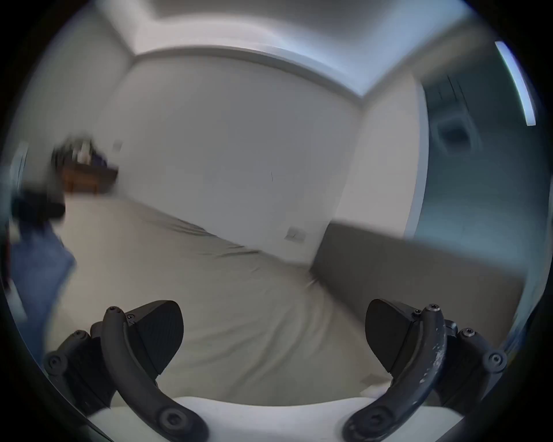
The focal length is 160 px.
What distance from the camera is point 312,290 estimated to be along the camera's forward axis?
95.7 centimetres

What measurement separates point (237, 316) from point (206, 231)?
1.020m

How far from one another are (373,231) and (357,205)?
402 millimetres

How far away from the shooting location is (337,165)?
1.450 metres

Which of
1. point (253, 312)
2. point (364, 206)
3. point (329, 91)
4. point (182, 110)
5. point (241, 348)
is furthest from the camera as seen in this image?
point (329, 91)

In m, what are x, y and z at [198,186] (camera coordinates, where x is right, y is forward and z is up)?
(-0.686, 1.300, 0.309)

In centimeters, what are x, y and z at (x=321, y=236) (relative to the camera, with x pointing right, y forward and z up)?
(42.0, 149.8, -14.4)

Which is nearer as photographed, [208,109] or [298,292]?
[298,292]

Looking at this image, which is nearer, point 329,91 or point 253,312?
point 253,312

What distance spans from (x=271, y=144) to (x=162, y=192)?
42.69 inches

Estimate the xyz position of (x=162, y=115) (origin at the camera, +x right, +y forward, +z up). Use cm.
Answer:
(-115.4, 115.3, 107.4)

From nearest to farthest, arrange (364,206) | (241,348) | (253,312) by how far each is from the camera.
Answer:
(241,348) → (253,312) → (364,206)

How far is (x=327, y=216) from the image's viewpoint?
4.882 ft

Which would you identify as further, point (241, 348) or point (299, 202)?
point (299, 202)

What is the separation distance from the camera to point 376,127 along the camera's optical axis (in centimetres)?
110.8

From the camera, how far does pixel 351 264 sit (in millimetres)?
927

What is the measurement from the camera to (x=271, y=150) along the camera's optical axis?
1357 mm

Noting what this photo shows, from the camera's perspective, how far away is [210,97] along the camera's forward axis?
121.2 centimetres

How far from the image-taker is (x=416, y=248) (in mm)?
523

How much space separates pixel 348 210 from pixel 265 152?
873 millimetres

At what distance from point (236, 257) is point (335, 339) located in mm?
772

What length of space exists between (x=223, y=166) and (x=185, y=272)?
99.7cm

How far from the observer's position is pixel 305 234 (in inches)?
58.10
